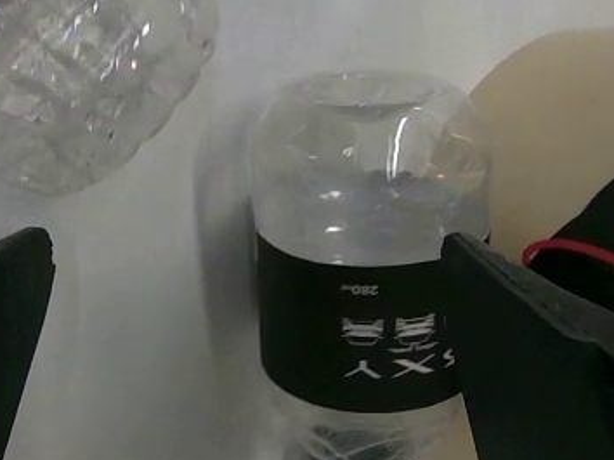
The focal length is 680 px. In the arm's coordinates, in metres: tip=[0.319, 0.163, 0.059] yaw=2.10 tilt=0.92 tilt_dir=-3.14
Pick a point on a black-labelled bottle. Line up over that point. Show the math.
Black-labelled bottle: at (366, 302)
Spot straight below the gripper: (154, 210)
Gap right in the image: about 0.028 m
Gap up in the image: about -0.015 m
Image right, in the arm's axes = (cos(yaw), sin(yaw)) = (cos(2.10), sin(2.10)) = (-0.505, 0.863)
Image up, in the arm's axes = (-sin(yaw), cos(yaw)) = (-0.863, -0.505)
Move = gap right * image right + gap up * image up = 0.028 * (-0.505, 0.863) + (-0.015) * (-0.863, -0.505) = (-0.001, 0.032) m
Target = tip + move = (0.319, 0.163) + (-0.001, 0.032) = (0.318, 0.195) m
Distance to move = sqrt((-0.001)^2 + 0.032^2) = 0.032 m
Already lined up (within 0.02 m)? 0.032 >= 0.02, so no
